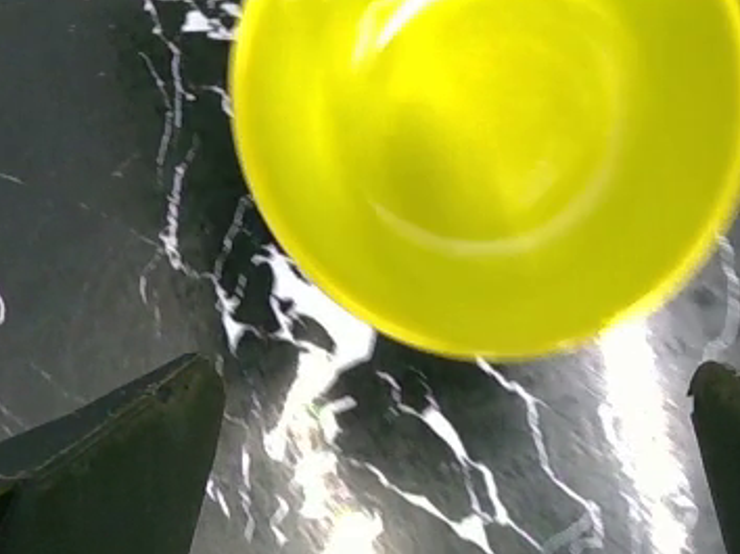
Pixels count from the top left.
[request] How far forward of the tool tip is the yellow bowl @ [498, 55], along the tool axis? Roughly is fine. Write numbers in words.
[reply] ten centimetres
